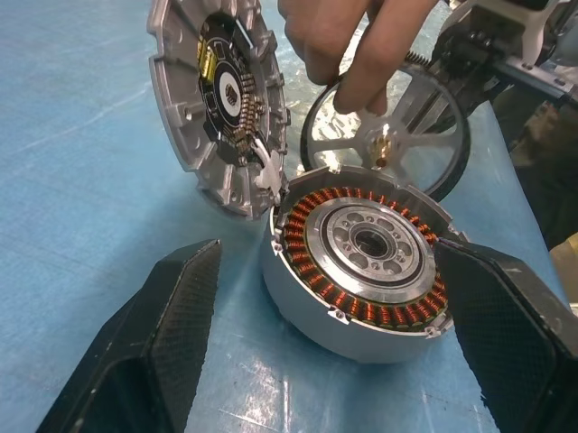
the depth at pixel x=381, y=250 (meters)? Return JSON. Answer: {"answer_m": 0.149}
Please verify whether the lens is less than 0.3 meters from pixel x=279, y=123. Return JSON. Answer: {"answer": true}
